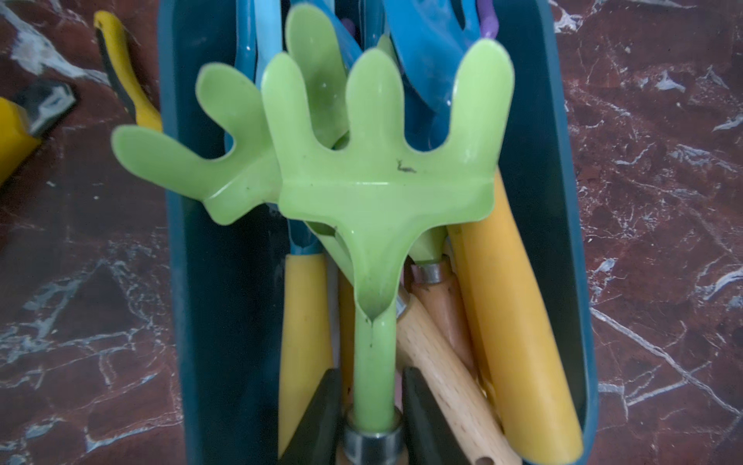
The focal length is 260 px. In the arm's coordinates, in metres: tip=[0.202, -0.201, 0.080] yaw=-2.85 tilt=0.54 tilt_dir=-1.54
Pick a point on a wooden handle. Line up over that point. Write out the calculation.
Wooden handle: at (424, 351)
Going straight down, the gripper lands at: (371, 379)
Gap right in the picture ≈ 0.020 m
Gap up in the picture ≈ 0.010 m
Picture right, in the arm's axes = (cos(yaw), sin(yaw)) = (cos(-2.85), sin(-2.85)) = (-0.958, -0.287)
Picture up, in the arm's axes = (-sin(yaw), cos(yaw)) = (0.287, -0.958)
Move = gap right * picture right + gap up * picture up = 0.020 * (-0.958, -0.287) + 0.010 * (0.287, -0.958) = (-0.016, -0.015) m
Goal = tip + move = (0.202, -0.201) + (-0.016, -0.015) = (0.186, -0.216) m
Distance to move = sqrt((-0.016)^2 + (-0.015)^2) = 0.022 m
Already lined up (within 0.02 m)? 0.022 >= 0.02, so no
